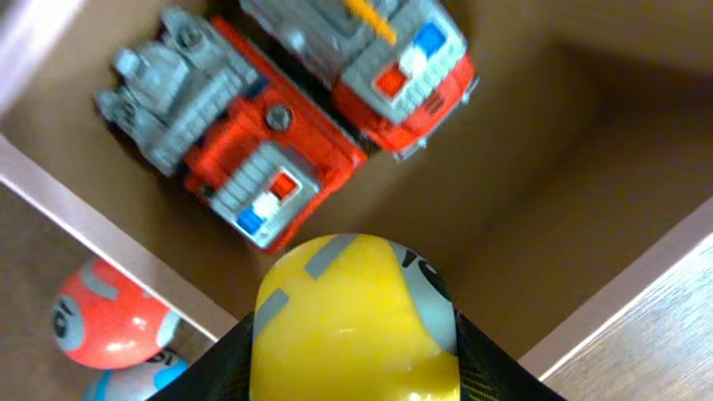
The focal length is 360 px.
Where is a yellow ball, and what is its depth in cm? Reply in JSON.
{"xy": [354, 329], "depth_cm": 7.3}
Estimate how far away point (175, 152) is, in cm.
13.7
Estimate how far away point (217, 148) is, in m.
0.131
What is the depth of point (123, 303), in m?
0.166
